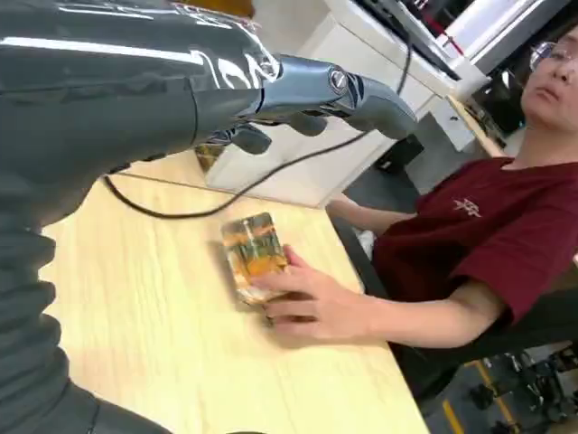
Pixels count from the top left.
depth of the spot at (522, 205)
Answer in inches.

23.2 in

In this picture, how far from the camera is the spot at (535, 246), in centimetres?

51.6 cm

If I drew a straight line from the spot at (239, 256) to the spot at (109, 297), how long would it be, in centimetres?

11.8 cm

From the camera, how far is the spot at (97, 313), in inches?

12.0 in

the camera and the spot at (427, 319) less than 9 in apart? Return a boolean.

False

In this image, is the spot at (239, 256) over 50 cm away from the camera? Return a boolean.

False

